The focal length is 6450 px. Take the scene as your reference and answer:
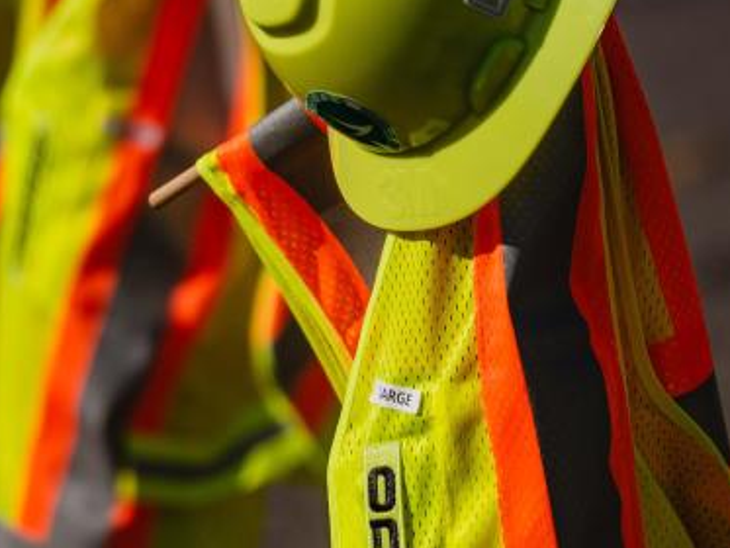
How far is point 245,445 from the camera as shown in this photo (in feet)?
33.9

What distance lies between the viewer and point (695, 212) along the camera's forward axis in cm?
1904

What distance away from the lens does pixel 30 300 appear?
1032 centimetres

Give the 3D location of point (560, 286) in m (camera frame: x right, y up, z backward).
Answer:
(0.21, -0.01, -7.00)

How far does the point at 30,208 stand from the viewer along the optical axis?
10322mm

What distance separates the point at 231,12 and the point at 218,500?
79 cm

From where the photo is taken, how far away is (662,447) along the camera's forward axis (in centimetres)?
718

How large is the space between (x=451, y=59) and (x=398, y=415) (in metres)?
0.46

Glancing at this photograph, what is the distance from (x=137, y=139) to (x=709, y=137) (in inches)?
402

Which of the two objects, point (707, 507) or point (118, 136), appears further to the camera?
point (118, 136)

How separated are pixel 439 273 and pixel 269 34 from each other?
326 mm

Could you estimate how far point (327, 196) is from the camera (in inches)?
293

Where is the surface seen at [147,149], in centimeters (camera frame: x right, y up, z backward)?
(-34, 20, -1022)

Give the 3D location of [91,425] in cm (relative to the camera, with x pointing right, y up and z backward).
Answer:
(-43, -24, -1018)

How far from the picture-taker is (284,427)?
33.8ft

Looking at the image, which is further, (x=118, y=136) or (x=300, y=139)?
(x=118, y=136)

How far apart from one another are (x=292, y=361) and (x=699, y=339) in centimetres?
252

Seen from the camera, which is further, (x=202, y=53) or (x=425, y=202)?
(x=202, y=53)

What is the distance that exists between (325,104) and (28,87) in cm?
349

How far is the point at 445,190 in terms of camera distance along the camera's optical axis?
6855 mm

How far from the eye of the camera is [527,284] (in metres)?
6.97
